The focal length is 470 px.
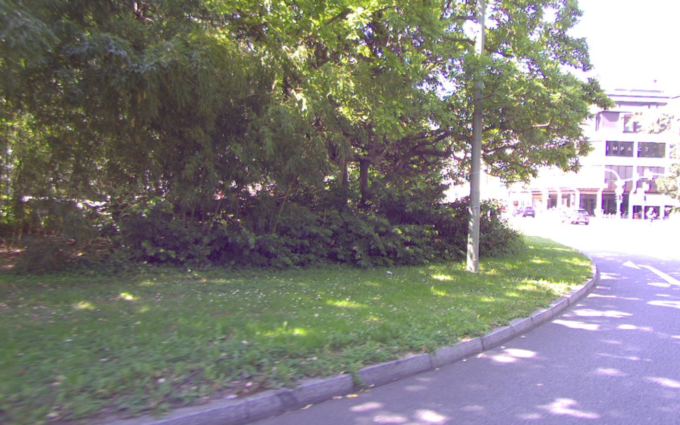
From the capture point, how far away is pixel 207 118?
8.48m

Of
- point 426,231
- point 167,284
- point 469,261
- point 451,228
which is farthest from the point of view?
point 451,228

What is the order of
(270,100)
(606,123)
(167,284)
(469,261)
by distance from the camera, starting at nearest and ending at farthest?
(167,284)
(270,100)
(469,261)
(606,123)

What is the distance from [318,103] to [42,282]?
4.99 metres

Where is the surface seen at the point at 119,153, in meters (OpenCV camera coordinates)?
(-4.06, -1.04, 8.60)

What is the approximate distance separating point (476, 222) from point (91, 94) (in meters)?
8.92

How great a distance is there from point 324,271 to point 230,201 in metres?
2.76

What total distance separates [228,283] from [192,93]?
3584 millimetres

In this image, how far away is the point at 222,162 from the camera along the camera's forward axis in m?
8.94

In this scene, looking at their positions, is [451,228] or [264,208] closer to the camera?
[264,208]

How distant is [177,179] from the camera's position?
8.79 m

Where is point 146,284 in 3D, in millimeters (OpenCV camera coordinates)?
(-2664, 957, 6466)

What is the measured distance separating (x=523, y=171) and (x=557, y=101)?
8166mm

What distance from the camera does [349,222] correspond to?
36.8 ft

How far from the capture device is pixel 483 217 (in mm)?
11813

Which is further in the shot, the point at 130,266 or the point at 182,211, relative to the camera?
the point at 182,211

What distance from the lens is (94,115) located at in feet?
25.0

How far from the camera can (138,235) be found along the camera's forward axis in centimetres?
807

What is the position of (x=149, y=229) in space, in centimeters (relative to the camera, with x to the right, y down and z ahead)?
(-334, 29, 818)

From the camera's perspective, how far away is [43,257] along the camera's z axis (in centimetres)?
678

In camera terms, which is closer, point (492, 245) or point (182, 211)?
point (182, 211)

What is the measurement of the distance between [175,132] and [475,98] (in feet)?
20.4

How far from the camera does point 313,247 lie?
30.9 ft
